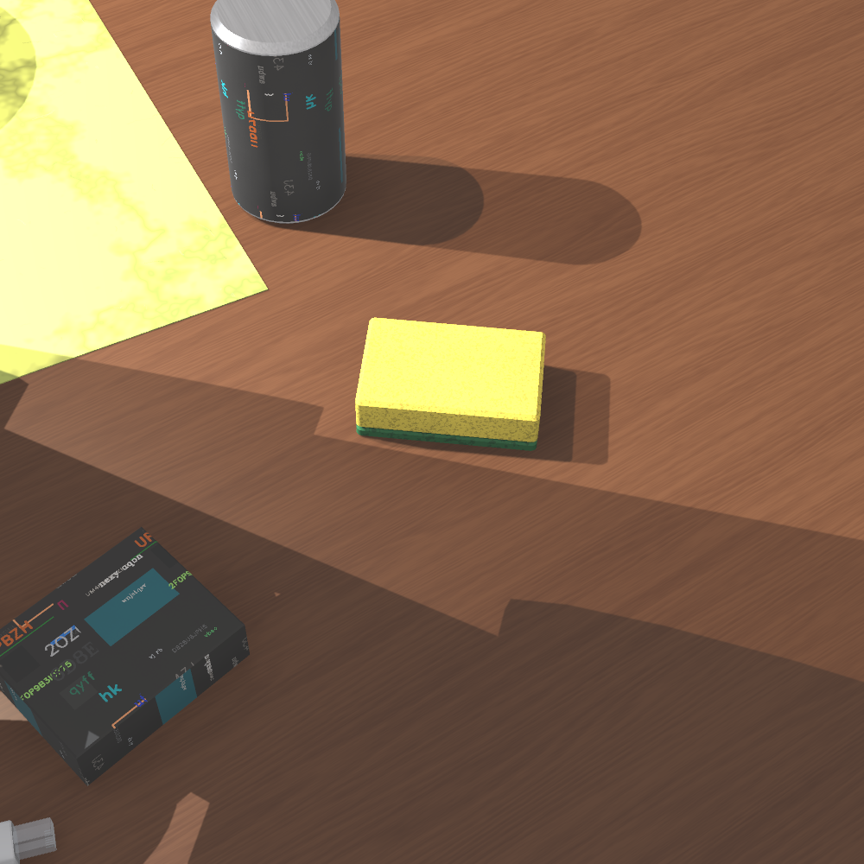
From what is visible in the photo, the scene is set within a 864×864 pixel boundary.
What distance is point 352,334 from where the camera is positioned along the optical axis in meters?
0.746

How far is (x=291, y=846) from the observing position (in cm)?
57.1

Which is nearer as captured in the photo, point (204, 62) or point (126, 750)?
point (126, 750)

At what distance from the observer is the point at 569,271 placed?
777 mm

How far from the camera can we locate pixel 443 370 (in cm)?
69.6

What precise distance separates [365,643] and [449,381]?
0.139 m

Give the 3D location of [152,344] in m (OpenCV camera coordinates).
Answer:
(-0.146, -0.046, 0.739)

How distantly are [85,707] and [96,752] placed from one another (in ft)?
0.062

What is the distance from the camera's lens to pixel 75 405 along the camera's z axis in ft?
2.338

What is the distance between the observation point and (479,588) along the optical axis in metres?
0.649

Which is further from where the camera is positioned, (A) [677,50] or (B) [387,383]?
(A) [677,50]

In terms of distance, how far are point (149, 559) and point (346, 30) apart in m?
0.431

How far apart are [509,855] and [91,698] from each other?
183 millimetres

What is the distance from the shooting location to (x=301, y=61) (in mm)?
710

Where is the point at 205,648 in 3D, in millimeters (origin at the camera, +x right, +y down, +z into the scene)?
(-96, 92, 596)

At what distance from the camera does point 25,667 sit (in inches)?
23.21

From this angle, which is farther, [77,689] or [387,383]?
[387,383]
